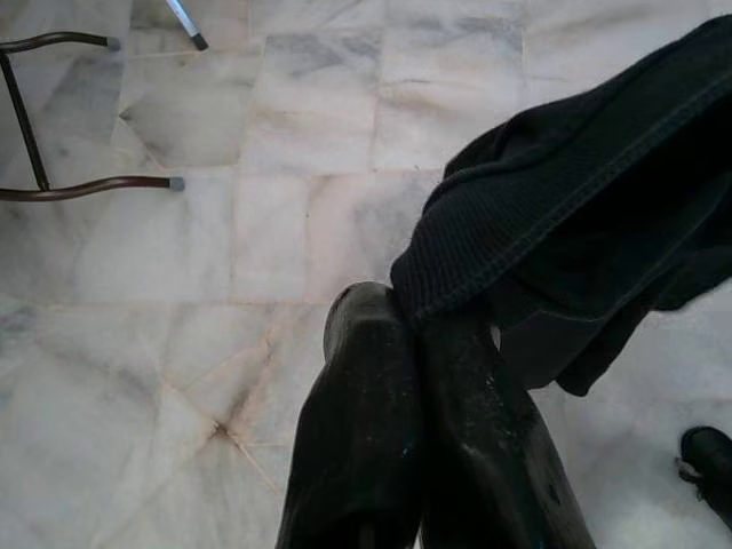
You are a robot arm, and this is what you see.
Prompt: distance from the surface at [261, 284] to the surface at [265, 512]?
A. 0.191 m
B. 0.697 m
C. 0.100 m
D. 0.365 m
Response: D.

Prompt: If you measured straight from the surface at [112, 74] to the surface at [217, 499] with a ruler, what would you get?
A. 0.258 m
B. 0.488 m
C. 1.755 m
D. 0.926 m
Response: D.

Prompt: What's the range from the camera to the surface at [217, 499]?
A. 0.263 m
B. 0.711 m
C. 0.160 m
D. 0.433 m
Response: B.

